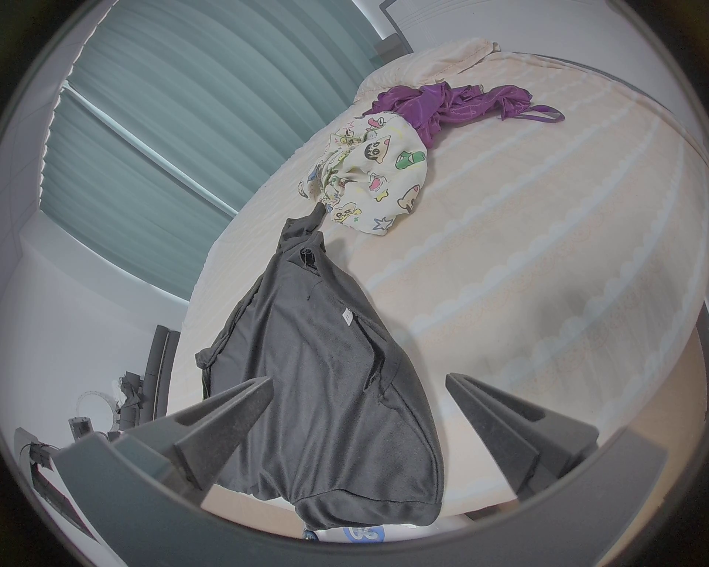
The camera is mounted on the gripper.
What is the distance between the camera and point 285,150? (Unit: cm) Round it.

125 cm.

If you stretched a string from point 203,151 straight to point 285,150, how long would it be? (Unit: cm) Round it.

65 cm.

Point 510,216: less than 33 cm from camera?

Yes.

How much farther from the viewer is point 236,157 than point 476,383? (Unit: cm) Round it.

109 cm.

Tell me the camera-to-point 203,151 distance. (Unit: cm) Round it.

104 cm.

